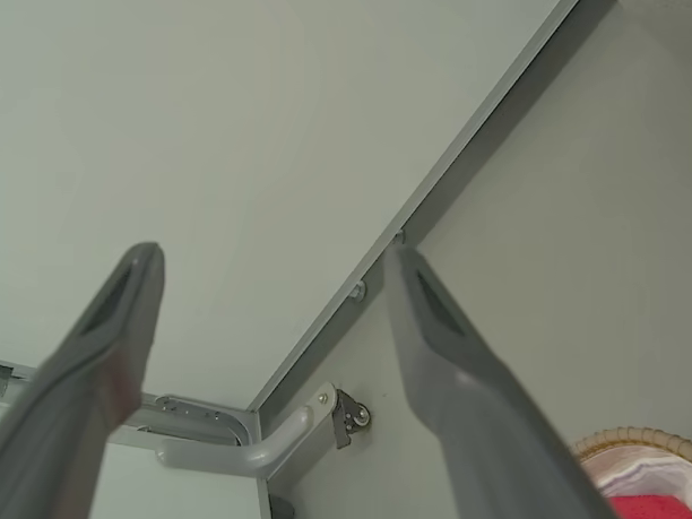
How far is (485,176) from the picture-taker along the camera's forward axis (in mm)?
758

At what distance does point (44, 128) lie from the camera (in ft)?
1.83

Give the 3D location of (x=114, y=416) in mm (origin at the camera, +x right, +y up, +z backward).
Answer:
(-36, -25, -83)

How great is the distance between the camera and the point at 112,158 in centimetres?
60.4

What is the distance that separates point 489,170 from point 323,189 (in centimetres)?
22.1

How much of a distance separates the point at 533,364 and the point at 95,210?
1.725ft

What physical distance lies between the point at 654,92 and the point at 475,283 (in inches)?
11.02

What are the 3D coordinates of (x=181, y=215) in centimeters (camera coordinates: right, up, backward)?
(-20.7, 5.5, -67.8)

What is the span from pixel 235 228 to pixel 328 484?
16.21 inches

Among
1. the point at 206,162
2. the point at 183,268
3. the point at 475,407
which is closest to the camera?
the point at 475,407

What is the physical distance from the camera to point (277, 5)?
0.55m

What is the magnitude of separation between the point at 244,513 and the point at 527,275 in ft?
1.65

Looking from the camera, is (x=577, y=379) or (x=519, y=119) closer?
(x=577, y=379)

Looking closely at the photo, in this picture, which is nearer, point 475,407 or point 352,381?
point 475,407

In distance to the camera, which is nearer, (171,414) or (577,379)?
(577,379)

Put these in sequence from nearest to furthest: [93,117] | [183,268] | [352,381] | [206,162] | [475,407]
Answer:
[475,407] → [93,117] → [206,162] → [183,268] → [352,381]

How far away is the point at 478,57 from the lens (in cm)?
64.3

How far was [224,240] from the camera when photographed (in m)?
0.72

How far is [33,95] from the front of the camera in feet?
1.75

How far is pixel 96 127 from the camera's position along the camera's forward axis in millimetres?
575

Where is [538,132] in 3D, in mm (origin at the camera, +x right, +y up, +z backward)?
(231, 154, -704)

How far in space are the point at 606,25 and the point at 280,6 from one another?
0.38 metres

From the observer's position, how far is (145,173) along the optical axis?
629mm
